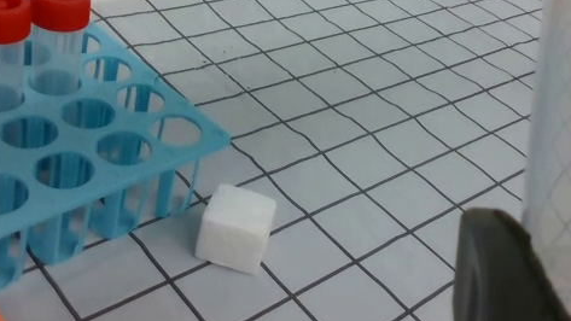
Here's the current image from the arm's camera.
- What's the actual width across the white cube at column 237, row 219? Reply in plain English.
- For the white cube at column 237, row 219, the width is 3.6 centimeters.
